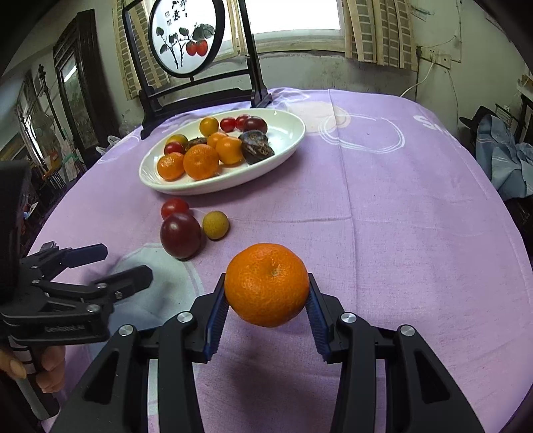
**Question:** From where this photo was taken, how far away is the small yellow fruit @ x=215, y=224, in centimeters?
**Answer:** about 18.2cm

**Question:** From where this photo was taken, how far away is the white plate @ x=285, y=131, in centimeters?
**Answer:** about 30.2cm

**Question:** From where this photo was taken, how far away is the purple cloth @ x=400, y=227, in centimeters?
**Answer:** about 16.4cm

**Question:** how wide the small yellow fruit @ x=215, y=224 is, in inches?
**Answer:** about 1.0in

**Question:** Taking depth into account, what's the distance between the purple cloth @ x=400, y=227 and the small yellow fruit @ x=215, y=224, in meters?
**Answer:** about 0.173m

